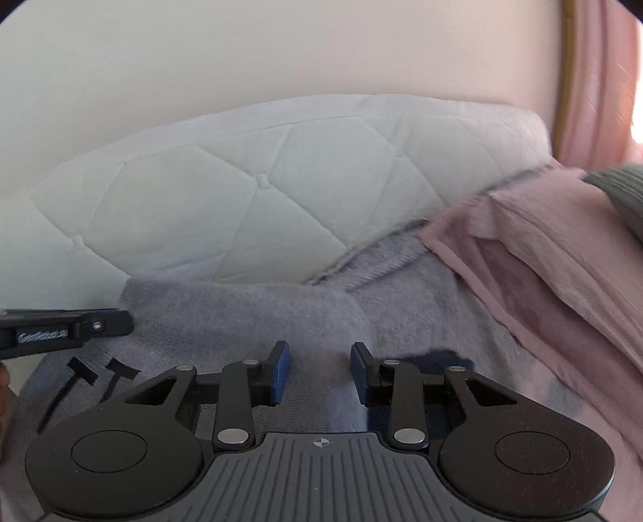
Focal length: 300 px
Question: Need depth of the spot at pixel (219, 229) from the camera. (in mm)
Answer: 311 mm.

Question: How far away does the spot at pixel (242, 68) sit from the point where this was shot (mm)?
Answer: 386 mm.

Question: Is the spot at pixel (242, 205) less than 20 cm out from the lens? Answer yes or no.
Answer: No.

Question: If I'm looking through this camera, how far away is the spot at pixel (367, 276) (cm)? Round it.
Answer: 36 cm.

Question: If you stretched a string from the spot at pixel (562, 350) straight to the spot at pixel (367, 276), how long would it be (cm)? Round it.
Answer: 24 cm.

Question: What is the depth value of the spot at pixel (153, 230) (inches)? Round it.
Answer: 11 in.

